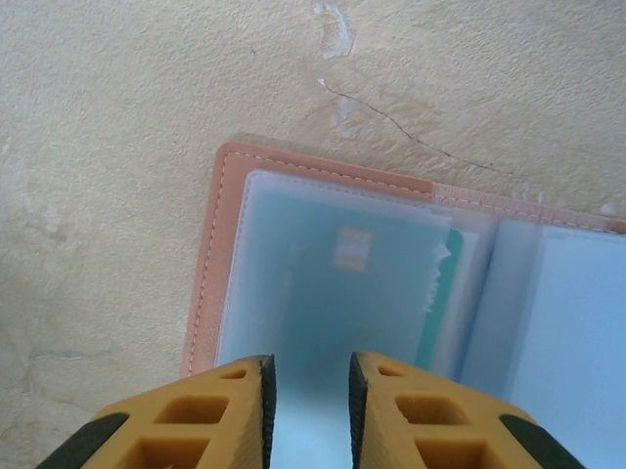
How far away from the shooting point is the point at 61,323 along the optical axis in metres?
0.127

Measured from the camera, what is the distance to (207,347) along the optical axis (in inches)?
4.67

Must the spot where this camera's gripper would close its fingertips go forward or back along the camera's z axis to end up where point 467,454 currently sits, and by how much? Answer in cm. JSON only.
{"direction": "back", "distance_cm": 3.5}

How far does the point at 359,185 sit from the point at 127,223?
72 millimetres

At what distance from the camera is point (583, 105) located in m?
0.094

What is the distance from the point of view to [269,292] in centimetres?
11.2

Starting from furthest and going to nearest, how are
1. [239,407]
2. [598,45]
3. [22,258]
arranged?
[22,258] → [598,45] → [239,407]

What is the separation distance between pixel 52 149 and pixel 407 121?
107 millimetres

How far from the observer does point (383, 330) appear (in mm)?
108

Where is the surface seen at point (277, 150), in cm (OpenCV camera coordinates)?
(-0.9, -2.3, 10.8)

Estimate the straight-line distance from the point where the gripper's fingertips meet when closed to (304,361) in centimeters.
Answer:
1.9

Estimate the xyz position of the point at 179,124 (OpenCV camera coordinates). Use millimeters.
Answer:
(-38, -31, 111)

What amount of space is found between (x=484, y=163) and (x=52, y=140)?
127 millimetres

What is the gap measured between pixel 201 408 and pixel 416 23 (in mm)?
102

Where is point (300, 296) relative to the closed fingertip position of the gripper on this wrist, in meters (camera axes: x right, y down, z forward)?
(-0.004, -0.015, 0.016)

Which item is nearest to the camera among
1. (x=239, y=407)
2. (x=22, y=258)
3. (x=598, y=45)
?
(x=239, y=407)

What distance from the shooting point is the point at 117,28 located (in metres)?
0.110

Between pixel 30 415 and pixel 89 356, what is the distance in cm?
3.5

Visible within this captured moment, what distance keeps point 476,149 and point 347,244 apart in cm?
4.2

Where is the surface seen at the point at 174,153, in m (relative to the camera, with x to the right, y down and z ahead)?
(-0.040, -0.023, 0.113)

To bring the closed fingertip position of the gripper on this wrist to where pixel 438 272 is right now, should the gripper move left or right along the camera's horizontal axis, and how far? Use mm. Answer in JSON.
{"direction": "right", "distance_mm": 34}

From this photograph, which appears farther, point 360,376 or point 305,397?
point 305,397

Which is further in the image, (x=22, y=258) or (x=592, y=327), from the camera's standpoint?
(x=22, y=258)

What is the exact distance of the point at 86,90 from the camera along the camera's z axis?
11.4 centimetres

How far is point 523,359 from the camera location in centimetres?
10.1

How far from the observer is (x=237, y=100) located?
107mm

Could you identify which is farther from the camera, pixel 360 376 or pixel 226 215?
pixel 226 215
